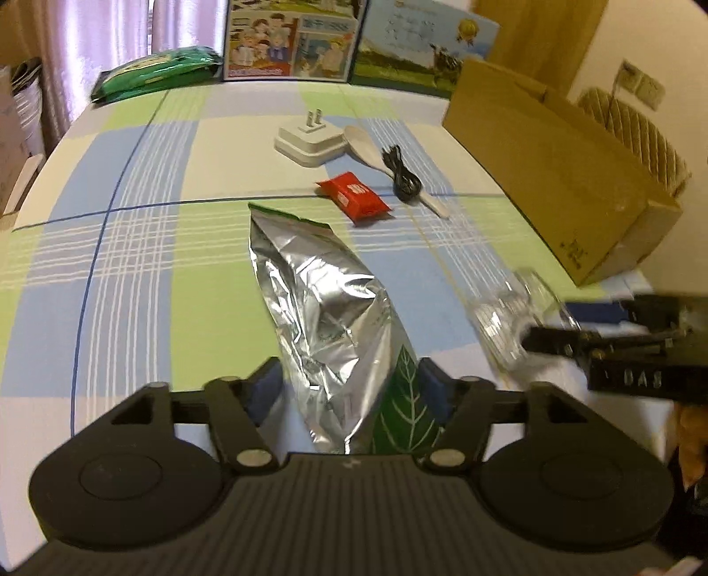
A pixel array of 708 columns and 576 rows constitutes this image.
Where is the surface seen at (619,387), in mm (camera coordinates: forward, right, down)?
(112, 127, 49)

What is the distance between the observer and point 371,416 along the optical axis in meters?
0.130

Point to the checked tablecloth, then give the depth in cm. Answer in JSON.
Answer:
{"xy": [133, 248], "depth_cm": 22.2}

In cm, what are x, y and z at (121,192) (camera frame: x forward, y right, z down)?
(25.5, -22.4, -8.8)

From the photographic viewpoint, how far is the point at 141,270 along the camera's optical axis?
0.213 meters

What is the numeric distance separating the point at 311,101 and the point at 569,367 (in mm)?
471

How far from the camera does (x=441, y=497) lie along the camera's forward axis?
49mm

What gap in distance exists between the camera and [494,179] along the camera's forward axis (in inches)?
15.89

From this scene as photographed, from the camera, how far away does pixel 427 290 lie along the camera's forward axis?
0.850 feet

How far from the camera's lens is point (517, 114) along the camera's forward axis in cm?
33.3

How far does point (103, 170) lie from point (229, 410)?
339mm

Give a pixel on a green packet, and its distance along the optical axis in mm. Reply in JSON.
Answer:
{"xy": [155, 75], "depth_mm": 373}

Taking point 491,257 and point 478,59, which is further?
point 478,59

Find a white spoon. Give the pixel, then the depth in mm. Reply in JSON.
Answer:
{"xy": [367, 146], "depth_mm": 357}

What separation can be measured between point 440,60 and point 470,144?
23.4cm

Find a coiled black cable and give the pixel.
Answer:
(403, 177)

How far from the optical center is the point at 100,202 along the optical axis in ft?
0.793

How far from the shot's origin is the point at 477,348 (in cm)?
23.1

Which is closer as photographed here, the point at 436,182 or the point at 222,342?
the point at 222,342

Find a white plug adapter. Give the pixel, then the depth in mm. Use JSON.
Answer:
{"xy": [310, 142], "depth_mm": 312}

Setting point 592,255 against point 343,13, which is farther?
point 343,13

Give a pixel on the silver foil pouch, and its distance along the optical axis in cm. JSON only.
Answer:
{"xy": [328, 319], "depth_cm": 15.3}

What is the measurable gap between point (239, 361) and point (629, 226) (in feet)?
1.162
